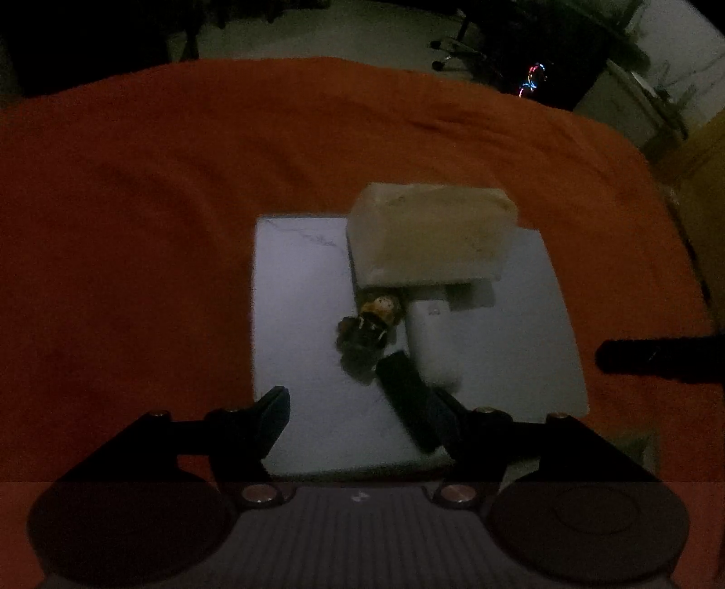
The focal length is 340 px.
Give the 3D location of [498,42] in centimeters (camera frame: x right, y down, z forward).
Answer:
(62.3, -126.6, 109.2)

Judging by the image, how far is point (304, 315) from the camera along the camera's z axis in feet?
0.977

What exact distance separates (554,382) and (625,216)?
0.490 metres

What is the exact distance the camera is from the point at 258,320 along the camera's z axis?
0.286 m

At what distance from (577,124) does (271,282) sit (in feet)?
2.679

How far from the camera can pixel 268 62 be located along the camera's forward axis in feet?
1.525

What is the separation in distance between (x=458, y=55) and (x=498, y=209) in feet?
5.764

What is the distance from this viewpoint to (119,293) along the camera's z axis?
28.8 cm

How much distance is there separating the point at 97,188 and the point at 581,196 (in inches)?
30.80

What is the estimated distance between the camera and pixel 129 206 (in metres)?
0.321

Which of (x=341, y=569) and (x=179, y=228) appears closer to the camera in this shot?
(x=341, y=569)

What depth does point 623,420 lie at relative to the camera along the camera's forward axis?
368mm

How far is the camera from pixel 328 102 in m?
0.450

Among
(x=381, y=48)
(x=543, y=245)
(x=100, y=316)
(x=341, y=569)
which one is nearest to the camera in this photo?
(x=341, y=569)

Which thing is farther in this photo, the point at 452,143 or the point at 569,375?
the point at 452,143

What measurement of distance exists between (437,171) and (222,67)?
1.396 ft

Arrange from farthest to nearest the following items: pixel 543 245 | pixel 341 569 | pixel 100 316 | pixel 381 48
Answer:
pixel 381 48 → pixel 543 245 → pixel 100 316 → pixel 341 569

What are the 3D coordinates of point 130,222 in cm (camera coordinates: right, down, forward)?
(-27.2, -10.8, 31.5)

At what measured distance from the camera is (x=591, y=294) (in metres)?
0.430

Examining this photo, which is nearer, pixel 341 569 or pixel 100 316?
pixel 341 569

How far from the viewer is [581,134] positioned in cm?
60.2

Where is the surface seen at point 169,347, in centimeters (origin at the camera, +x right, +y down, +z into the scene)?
(-18.7, 3.1, 28.7)

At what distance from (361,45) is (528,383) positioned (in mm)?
1865
